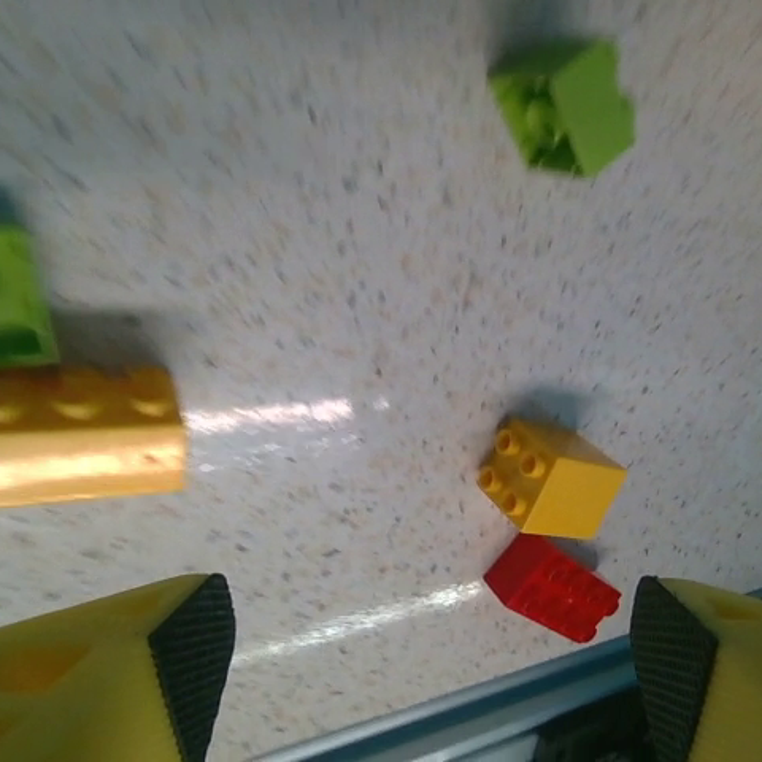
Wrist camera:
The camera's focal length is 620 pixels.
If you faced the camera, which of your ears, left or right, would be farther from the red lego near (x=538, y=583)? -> right
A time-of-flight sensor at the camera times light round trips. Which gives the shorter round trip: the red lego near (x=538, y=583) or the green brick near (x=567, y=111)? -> the green brick
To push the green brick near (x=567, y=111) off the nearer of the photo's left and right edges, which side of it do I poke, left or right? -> left
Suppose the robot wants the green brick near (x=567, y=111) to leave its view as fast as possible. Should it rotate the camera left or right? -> left
